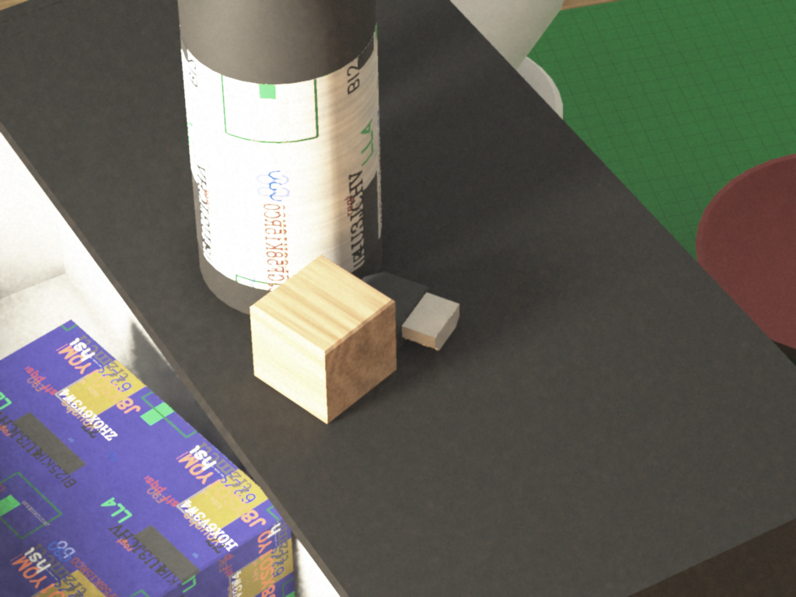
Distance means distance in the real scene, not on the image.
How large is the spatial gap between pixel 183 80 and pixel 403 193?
0.11 m

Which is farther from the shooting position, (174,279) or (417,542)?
(174,279)

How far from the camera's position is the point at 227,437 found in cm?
103.5

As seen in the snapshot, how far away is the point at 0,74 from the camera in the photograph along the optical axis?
117.2 cm

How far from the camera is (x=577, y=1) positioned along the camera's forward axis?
307.5 cm

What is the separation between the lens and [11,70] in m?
1.17

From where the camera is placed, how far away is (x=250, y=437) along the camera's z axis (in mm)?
1030

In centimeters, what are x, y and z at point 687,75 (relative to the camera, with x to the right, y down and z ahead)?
(15.6, -12.0, 159.9)

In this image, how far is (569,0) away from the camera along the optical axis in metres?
3.08

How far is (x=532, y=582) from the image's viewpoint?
3.218 ft

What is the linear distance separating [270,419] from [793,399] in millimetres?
184

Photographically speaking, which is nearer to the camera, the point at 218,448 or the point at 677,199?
the point at 218,448

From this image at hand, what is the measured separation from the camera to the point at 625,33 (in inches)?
63.97

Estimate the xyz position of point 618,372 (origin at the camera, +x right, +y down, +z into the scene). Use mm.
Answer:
(78, 26, 1050)

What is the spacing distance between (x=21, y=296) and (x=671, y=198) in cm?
40.0

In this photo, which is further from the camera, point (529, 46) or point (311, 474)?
point (529, 46)

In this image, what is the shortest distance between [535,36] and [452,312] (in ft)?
1.50
